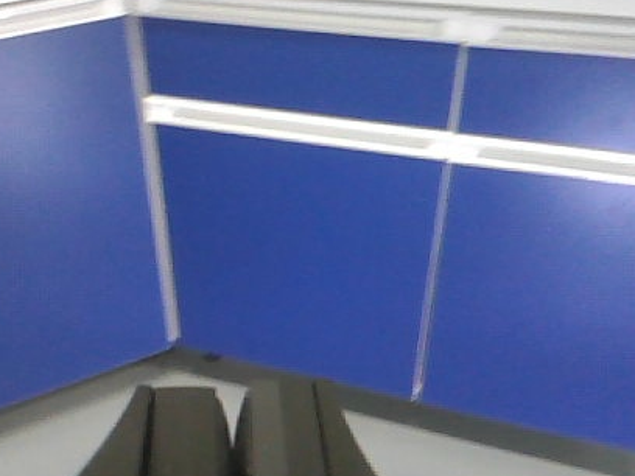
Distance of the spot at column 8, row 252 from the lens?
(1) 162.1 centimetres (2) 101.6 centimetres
(2)
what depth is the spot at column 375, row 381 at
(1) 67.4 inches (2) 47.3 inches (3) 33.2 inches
(2)
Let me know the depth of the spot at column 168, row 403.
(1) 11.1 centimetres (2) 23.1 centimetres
(1)
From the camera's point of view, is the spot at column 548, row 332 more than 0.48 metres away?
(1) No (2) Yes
(2)
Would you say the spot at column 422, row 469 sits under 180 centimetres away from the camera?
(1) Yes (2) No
(1)
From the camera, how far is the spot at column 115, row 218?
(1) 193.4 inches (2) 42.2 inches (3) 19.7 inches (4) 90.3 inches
(2)
